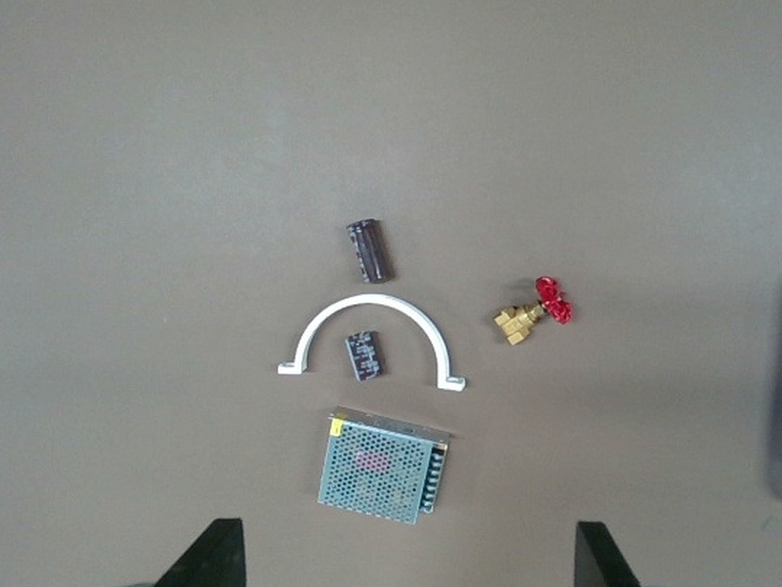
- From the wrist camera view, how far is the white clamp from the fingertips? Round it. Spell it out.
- Forty-three centimetres.
